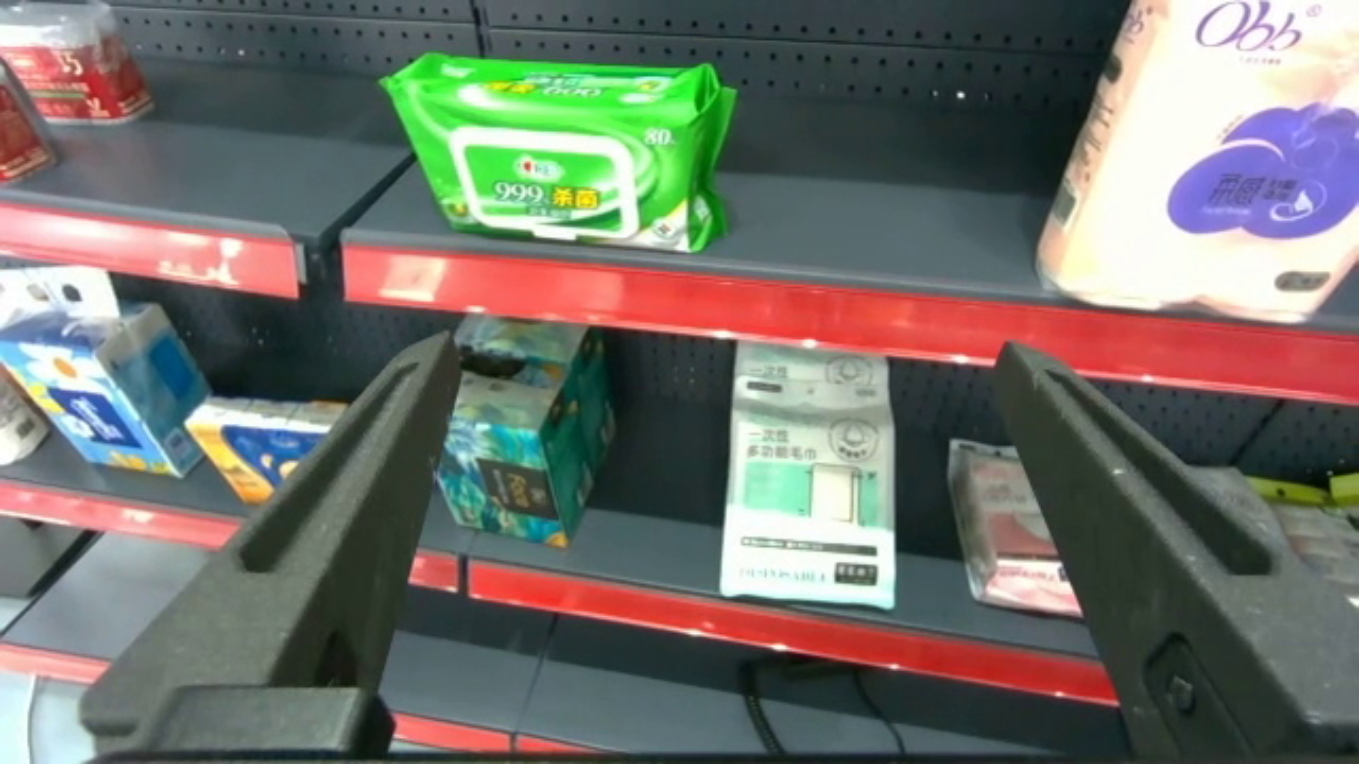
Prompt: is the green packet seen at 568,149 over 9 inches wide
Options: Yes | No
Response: No

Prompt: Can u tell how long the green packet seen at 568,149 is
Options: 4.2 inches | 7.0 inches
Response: 7.0 inches

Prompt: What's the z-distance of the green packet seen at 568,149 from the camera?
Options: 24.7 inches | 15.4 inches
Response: 15.4 inches

